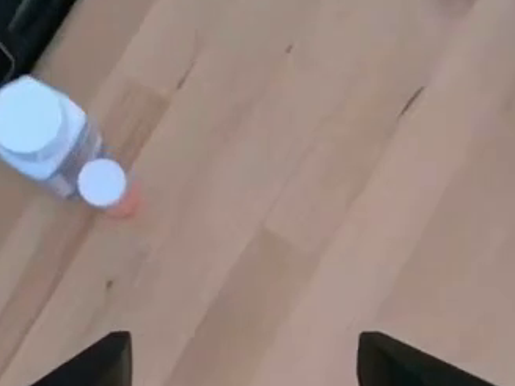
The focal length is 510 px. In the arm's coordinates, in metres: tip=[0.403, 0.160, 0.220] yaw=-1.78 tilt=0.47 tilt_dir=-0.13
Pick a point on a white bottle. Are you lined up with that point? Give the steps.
White bottle: pixel (46, 137)
Going straight down, the gripper lands at: (220, 333)
Offset right in the image: about -0.092 m
Offset up in the image: about 0.102 m
Image right, in the arm's axes = (cos(yaw), sin(yaw)) = (cos(-1.78), sin(-1.78)) = (-0.208, -0.978)
Image up, in the arm's axes = (-sin(yaw), cos(yaw)) = (0.978, -0.208)
Move = offset right * image right + offset up * image up = -0.092 * (-0.208, -0.978) + 0.102 * (0.978, -0.208) = (0.119, 0.069) m
Goal = tip + move = (0.403, 0.160) + (0.119, 0.069) = (0.522, 0.229) m
Distance to move = sqrt(0.119^2 + 0.069^2) = 0.138 m
Lined up (within 0.02 m)? 0.138 >= 0.02, so no
